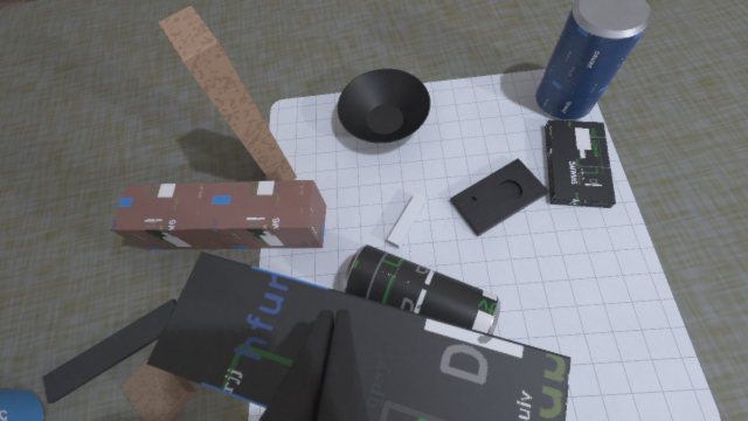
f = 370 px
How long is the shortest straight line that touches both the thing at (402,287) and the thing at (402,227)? About 1.8 cm
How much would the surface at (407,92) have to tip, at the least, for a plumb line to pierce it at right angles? About 41 degrees
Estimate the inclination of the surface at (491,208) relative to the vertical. About 90 degrees
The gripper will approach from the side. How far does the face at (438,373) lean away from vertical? About 90 degrees
